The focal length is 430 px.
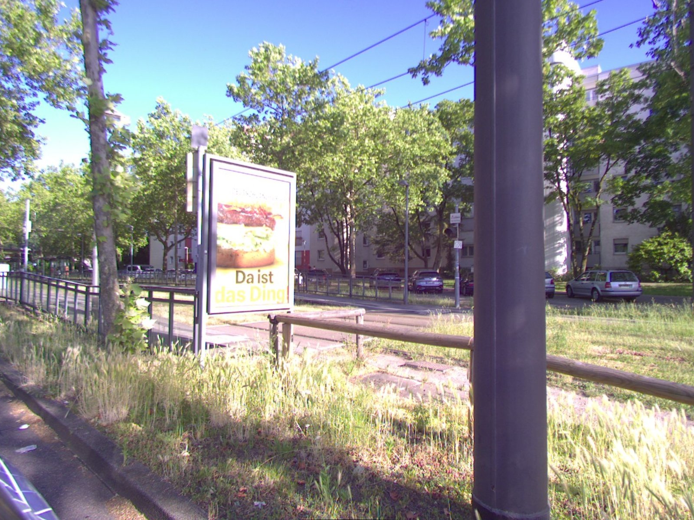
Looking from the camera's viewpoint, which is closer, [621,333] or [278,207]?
[278,207]

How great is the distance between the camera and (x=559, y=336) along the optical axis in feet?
25.5

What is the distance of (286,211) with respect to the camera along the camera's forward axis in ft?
20.4

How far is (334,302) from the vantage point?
55.6 ft

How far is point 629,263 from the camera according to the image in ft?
110

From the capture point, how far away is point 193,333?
9294 millimetres

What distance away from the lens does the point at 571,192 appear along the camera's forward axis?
31.9 m

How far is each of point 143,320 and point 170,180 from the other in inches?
1023

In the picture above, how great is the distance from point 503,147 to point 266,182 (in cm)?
448

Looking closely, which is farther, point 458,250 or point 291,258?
point 458,250

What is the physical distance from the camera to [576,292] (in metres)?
21.6

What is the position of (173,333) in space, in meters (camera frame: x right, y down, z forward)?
(-3.63, 1.48, 9.07)

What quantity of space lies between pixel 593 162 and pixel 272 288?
28.0 metres

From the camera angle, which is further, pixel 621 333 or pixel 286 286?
pixel 621 333

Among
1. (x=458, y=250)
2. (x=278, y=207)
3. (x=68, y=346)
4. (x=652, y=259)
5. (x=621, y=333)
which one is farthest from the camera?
(x=458, y=250)

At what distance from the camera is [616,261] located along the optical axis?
3778 cm

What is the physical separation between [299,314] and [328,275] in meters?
14.2

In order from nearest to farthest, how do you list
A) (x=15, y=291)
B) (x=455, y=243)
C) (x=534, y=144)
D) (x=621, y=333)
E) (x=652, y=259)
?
(x=534, y=144), (x=621, y=333), (x=15, y=291), (x=652, y=259), (x=455, y=243)

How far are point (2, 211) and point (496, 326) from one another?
247ft

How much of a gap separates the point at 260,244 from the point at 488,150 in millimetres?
4208

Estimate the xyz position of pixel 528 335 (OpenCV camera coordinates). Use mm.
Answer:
(3438, 1395, 8168)

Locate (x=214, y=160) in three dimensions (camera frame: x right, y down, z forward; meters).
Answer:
(-1.63, -1.20, 5.35)

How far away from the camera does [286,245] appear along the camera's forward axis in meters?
6.23
